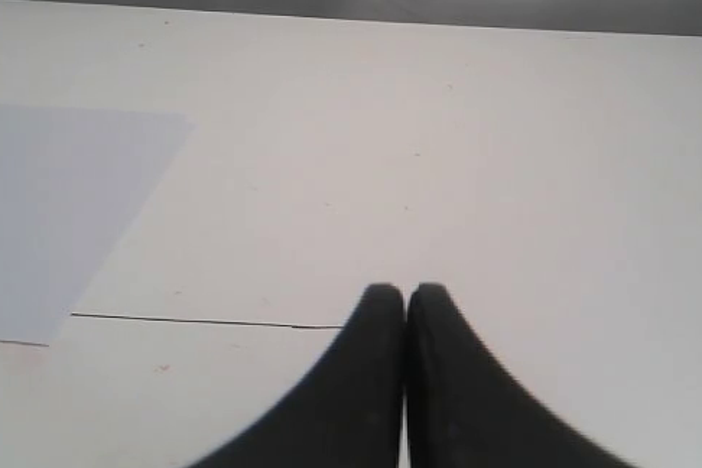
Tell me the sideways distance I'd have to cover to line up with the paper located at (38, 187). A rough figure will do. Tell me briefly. It's 21 centimetres to the left.
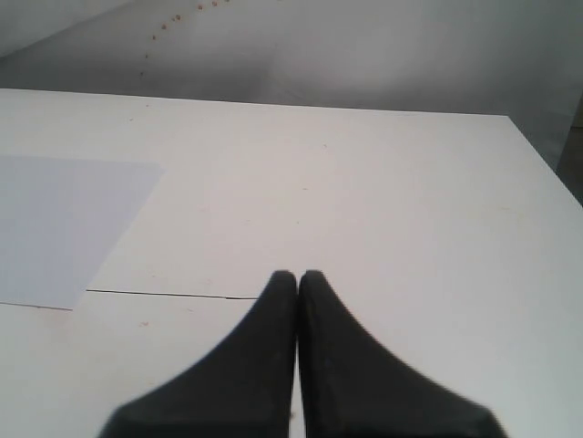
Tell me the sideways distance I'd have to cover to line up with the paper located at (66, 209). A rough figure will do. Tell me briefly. It's 21 centimetres to the left.
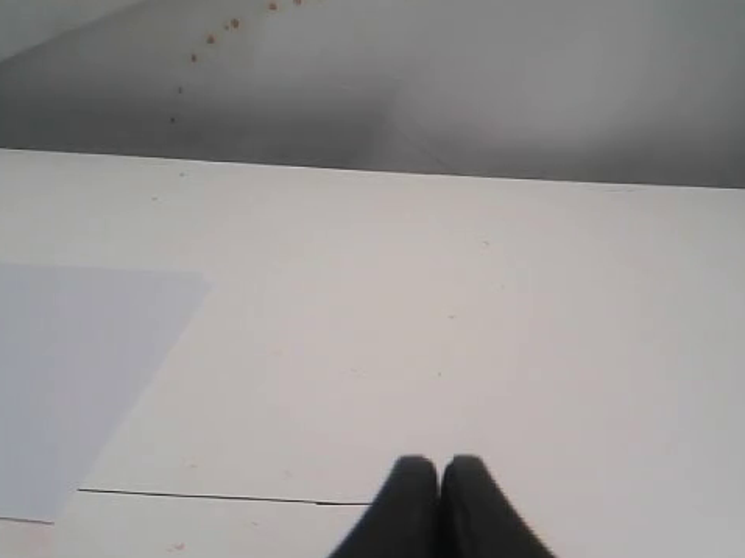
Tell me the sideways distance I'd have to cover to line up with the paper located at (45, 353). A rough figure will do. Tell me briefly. It's 21 centimetres to the left.
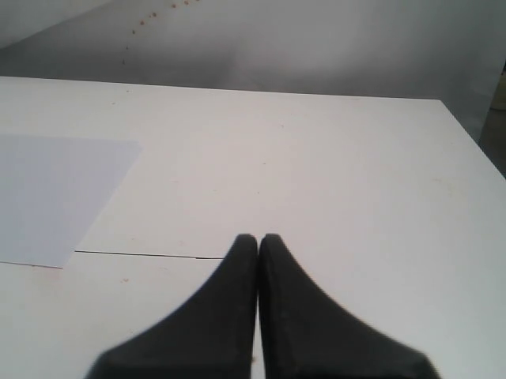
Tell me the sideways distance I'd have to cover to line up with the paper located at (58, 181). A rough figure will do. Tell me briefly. It's 21 centimetres to the left.
